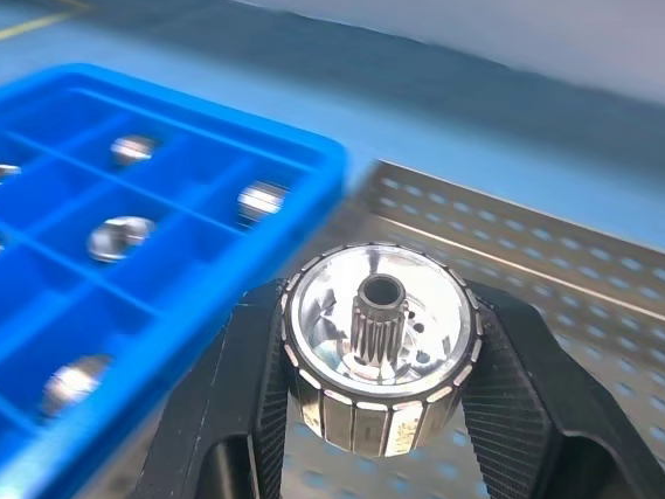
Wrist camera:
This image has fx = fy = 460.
Query: Length of the straight line joining the roller @ (379,346) and pixel (257,337)? A rough figure will do. Write numbers in words.
Result: two centimetres
Query: What's the distance between pixel (433,233) and pixel (473,402)? A rough figure will do. Write numbers in words.
Result: twenty-three centimetres
Query: Is distance camera to the roller @ (379,346) smaller than 5 centimetres? (Y/N)
Result: N
Query: I'd like the distance from the camera to pixel (507,286). A rough figure will do. Write numbers in words.
Result: twenty-eight centimetres
Query: Along the viewing direction, how far away is pixel (21,237)? A rough figure will do. Write numbers in words.
Result: twenty-three centimetres
